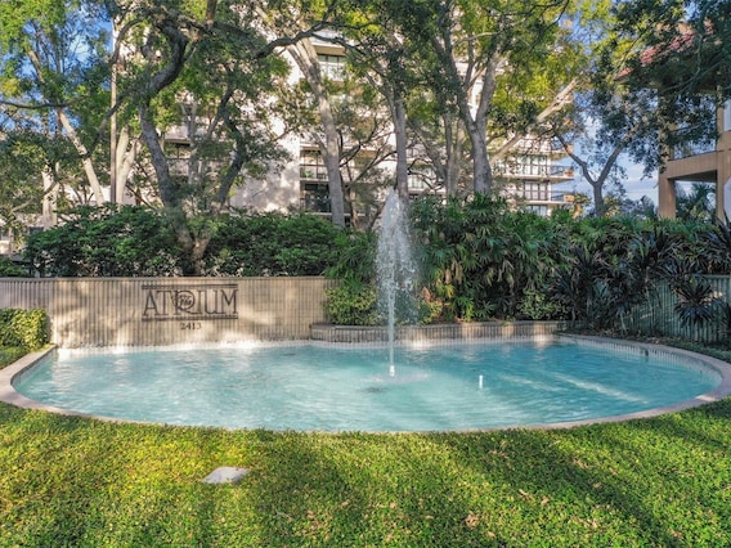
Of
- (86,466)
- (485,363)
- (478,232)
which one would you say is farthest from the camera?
(478,232)

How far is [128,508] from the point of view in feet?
10.5

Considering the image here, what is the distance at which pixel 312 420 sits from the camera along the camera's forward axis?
5.90 m

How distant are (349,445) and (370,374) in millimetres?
4325

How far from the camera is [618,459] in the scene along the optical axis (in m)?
3.96

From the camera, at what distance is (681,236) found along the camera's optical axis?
11.8 m

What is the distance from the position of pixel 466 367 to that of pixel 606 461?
545 centimetres

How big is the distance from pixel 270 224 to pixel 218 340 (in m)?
2.97

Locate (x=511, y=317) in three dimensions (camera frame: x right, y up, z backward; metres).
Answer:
(3.43, -1.01, -13.20)

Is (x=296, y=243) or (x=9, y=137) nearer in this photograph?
(x=9, y=137)

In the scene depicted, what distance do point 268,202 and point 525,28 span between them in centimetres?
2239

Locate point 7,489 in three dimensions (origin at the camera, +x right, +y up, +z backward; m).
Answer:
(-2.21, -1.33, -3.49)

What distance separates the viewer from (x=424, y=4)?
9.94 meters

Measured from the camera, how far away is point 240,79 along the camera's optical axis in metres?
12.9

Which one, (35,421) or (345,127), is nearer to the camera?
(35,421)

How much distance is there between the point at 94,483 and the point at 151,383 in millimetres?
4524

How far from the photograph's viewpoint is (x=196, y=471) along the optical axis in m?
3.78

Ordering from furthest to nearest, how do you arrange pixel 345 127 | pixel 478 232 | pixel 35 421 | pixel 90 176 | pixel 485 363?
pixel 345 127
pixel 90 176
pixel 478 232
pixel 485 363
pixel 35 421

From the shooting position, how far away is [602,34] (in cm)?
2000

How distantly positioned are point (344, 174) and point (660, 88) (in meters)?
23.6

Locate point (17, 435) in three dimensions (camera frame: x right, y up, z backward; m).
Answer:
(-2.79, -1.30, -4.55)

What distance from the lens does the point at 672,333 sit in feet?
35.1

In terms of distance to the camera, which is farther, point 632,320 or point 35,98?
point 35,98
